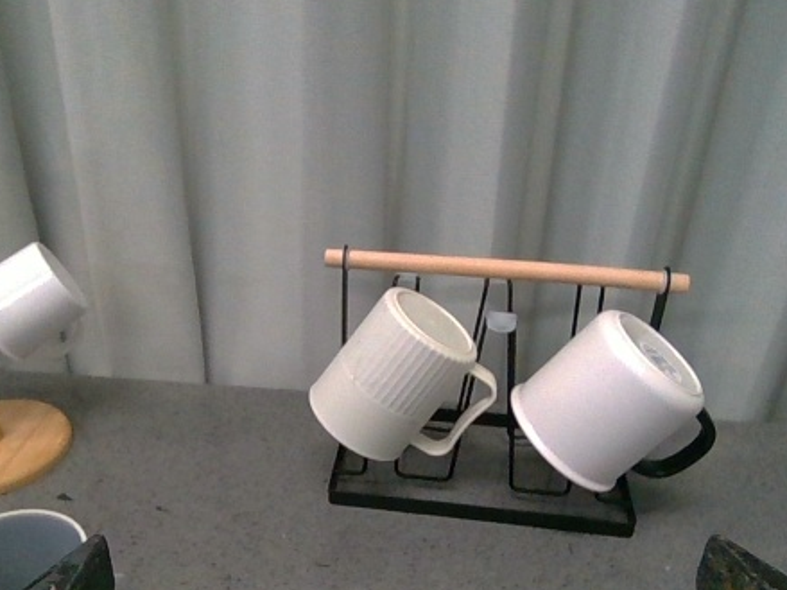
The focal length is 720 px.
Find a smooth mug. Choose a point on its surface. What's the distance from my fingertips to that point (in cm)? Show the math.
Where the fingertips would meet: pixel (388, 554), depth ≈ 10.0 cm
Smooth mug: pixel (605, 411), depth ≈ 44.0 cm
Ahead = object depth - fingertip depth = 44.0 - 10.0 = 34.0 cm
Right of the fingertips ≈ 16.0 cm
Down from the fingertips ≈ -1.2 cm
Straight-line distance = √(ahead² + right² + down²) = √(34.0² + 16.0² + (-1.2)²) = 37.6 cm
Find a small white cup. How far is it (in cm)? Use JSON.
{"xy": [27, 300], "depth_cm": 52.3}
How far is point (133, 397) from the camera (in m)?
0.680
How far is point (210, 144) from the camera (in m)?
0.588
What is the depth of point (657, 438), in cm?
44.7
